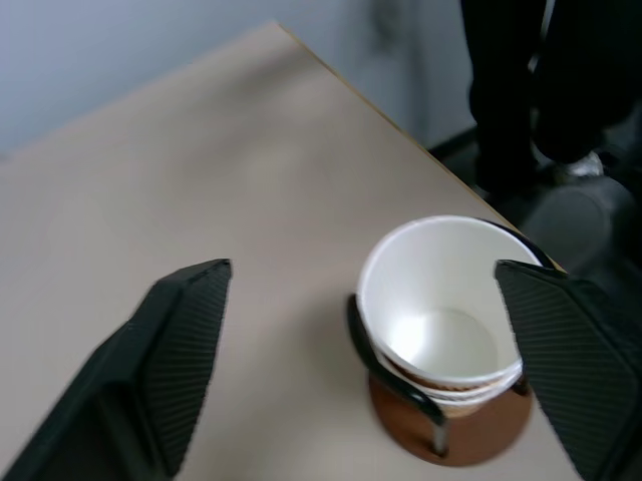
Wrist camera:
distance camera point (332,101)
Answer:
0.447 meters
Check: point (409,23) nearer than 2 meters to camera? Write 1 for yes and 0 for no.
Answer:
1
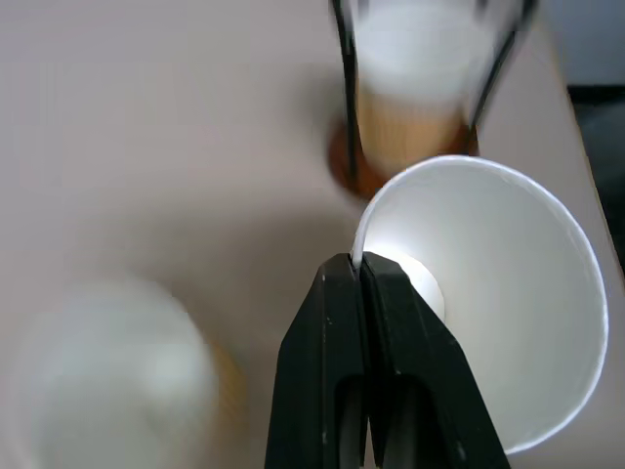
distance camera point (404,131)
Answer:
0.212 meters
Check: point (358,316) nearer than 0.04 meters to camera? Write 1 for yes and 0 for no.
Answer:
0
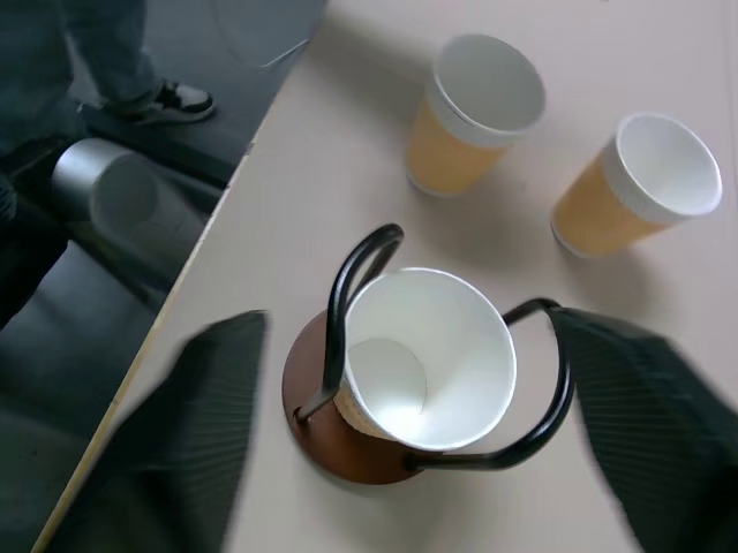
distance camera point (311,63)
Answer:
0.344 meters
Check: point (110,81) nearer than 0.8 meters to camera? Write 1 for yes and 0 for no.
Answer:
0
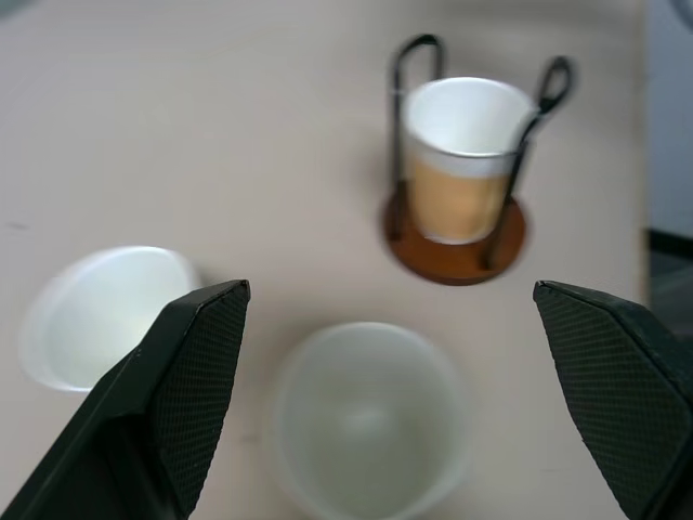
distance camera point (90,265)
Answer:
0.222 meters
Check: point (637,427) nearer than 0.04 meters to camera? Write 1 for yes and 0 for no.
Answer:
0
